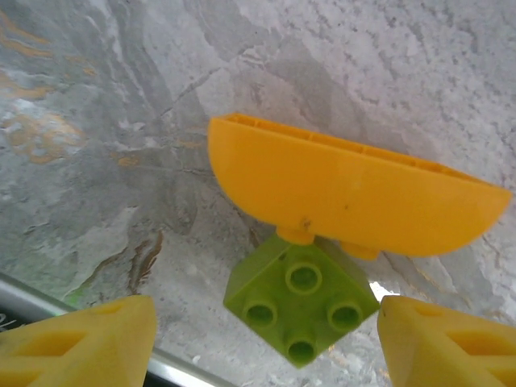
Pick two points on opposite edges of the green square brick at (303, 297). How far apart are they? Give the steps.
True size ≈ 3.5 cm
Edge pixels: (255, 250), (342, 336)
Size in pixels = √((342 − 255)² + (336 − 250)²) = 122 px
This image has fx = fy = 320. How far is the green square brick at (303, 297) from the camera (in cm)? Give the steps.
Distance from the camera = focal length × true size ÷ size in pixels = 320 × 3.5 ÷ 122 = 9.2 cm
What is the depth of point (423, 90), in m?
0.09
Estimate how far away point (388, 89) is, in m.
0.09
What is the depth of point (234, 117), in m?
0.09
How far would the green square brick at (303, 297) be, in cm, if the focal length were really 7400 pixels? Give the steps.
Distance from the camera = focal length × true size ÷ size in pixels = 7400 × 3.5 ÷ 122 = 212.3 cm
